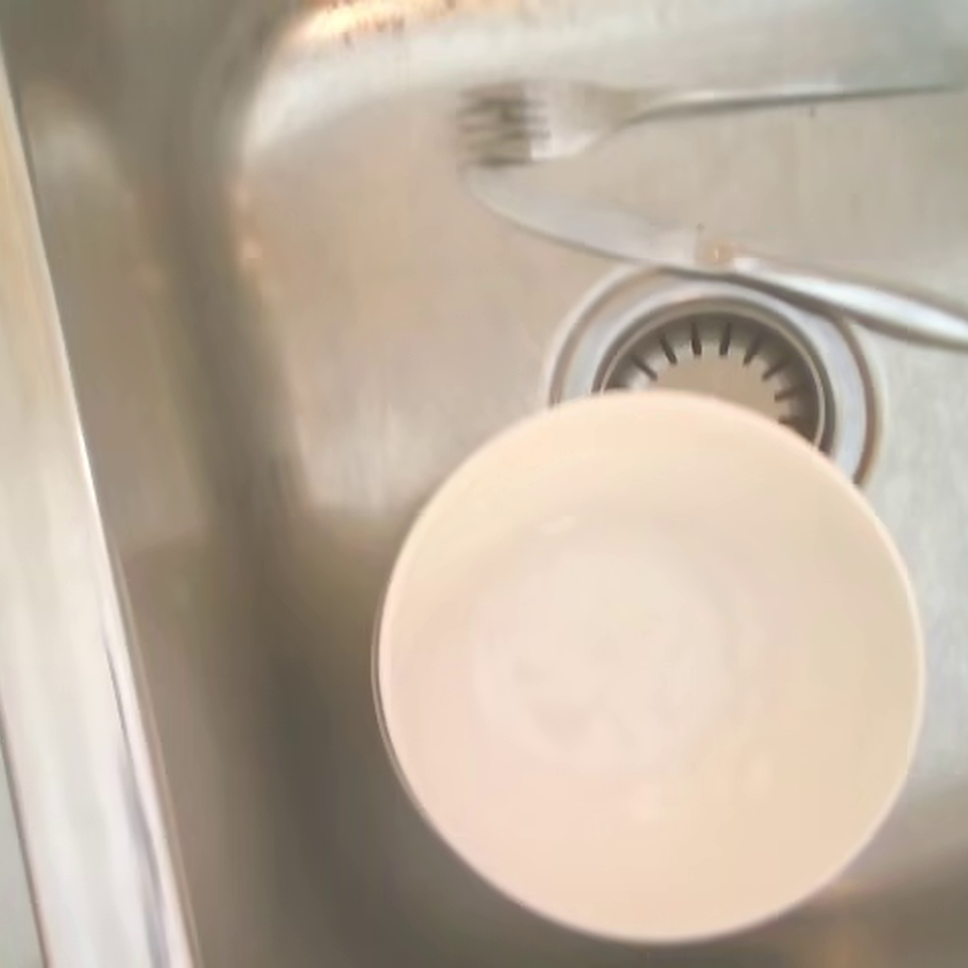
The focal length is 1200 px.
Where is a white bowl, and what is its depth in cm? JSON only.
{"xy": [646, 668], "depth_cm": 36.7}
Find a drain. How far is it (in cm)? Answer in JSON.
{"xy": [729, 357], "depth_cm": 44.9}
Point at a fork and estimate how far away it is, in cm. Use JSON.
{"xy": [634, 111], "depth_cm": 44.8}
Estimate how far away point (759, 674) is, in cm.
35.9
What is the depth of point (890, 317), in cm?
44.4
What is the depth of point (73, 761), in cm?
24.2
